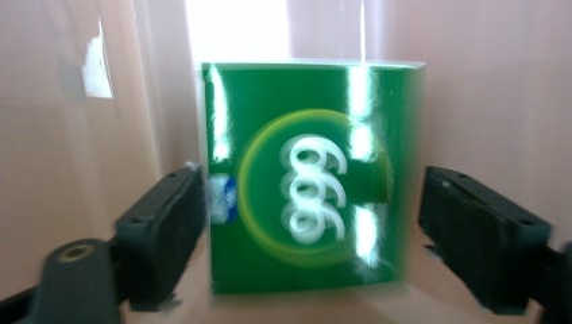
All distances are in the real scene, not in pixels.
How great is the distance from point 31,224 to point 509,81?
320 mm

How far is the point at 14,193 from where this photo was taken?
178mm

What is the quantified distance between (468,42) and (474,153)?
0.236ft

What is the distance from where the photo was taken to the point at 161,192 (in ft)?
0.252

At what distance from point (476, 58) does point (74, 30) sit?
0.244 metres

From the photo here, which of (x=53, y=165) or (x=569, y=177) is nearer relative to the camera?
(x=53, y=165)

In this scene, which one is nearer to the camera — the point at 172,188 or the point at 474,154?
the point at 172,188

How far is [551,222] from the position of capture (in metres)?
0.213

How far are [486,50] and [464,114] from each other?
4.1 centimetres

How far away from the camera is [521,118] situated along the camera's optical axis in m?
0.196

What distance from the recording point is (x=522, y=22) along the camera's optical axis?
0.184m

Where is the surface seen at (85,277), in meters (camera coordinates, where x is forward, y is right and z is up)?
(0.055, -0.038, -0.022)

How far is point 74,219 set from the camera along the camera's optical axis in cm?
18.6

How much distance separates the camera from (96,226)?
18.8 cm

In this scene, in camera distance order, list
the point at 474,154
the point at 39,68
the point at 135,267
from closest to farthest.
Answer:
1. the point at 135,267
2. the point at 39,68
3. the point at 474,154

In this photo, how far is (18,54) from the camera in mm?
165

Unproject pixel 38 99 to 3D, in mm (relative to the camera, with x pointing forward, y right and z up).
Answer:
(170, -145, 37)

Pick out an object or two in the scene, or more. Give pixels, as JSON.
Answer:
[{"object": "green carton", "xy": [306, 178]}]
